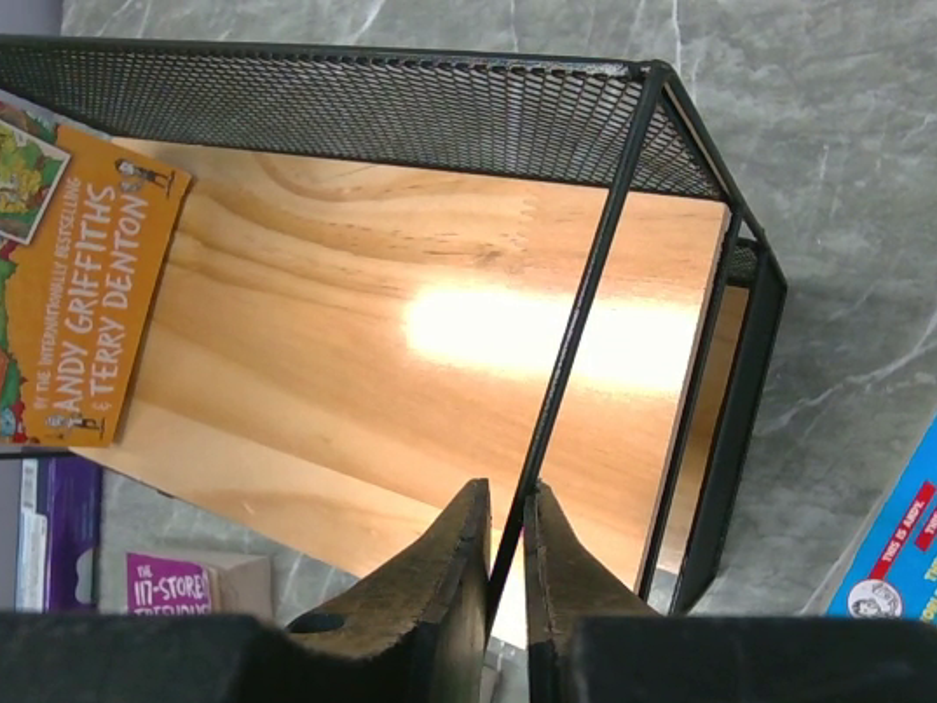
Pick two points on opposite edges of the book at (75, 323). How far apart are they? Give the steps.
Real size ≈ 13.4 cm
Edge pixels: (75, 122), (75, 443)
Size in pixels = 443 - 122 = 321 px
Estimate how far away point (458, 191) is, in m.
0.234
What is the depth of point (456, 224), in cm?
23.5
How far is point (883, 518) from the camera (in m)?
0.310
